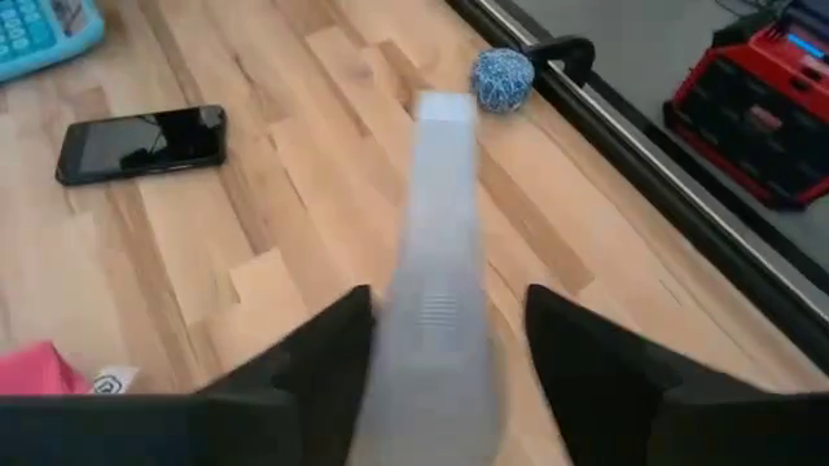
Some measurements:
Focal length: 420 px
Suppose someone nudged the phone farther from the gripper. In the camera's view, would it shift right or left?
left
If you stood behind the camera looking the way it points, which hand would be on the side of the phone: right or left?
left
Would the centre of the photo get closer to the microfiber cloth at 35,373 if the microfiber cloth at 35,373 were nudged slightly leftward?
no
